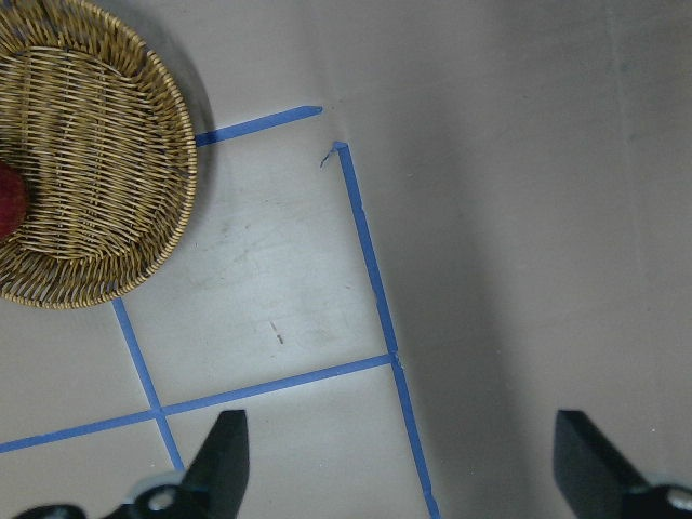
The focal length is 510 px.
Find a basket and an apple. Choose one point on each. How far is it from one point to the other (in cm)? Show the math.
Basket: pixel (97, 134), depth ≈ 41.6 cm
Apple: pixel (13, 189), depth ≈ 39.2 cm
Offset in the image plane ≈ 7.3 cm
Depth offset = 41.6 − 39.2 = 2.4 cm
Distance = √(offset in the image plane² + depth offset²) = √(7.3² + 2.4²) = 7.7 cm
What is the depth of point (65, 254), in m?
0.440
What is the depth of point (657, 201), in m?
0.439
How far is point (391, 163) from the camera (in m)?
0.428
